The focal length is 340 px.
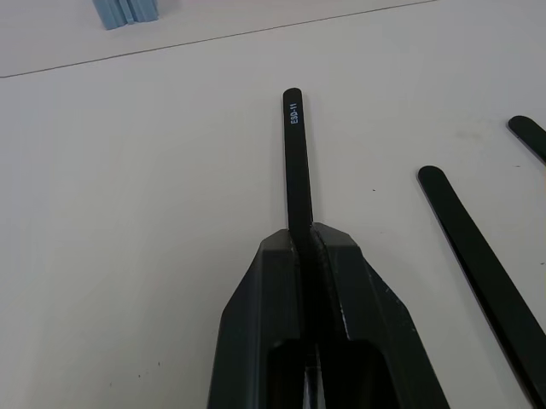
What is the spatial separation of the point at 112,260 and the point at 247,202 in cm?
4.6

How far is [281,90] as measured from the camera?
141mm

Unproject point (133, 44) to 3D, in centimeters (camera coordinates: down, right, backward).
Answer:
(-8.4, -7.3, -17.6)

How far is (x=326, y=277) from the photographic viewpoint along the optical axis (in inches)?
2.70

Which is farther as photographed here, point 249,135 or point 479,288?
point 249,135

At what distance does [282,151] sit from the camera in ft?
0.40

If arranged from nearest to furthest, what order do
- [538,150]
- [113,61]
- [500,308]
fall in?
1. [500,308]
2. [538,150]
3. [113,61]

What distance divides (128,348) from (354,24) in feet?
0.57

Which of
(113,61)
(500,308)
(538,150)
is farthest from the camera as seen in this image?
(113,61)

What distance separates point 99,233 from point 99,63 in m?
0.11

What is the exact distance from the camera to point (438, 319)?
0.09 m

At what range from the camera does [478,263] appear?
94 mm

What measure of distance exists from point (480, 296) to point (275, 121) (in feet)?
0.29

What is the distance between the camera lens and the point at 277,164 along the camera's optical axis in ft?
0.39

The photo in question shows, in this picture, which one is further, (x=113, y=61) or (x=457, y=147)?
(x=113, y=61)

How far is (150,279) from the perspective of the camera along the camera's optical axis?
3.93 inches

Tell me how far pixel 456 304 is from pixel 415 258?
0.02 m

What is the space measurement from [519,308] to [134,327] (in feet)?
0.34

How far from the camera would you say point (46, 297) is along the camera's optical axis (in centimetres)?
9.9

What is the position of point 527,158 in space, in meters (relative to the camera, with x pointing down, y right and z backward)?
(-0.016, 0.089, -0.114)

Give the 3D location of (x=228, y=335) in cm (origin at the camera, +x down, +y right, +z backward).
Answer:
(2.4, -0.8, -6.2)

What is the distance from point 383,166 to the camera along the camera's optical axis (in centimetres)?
11.6

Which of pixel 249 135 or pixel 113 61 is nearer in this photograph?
pixel 249 135
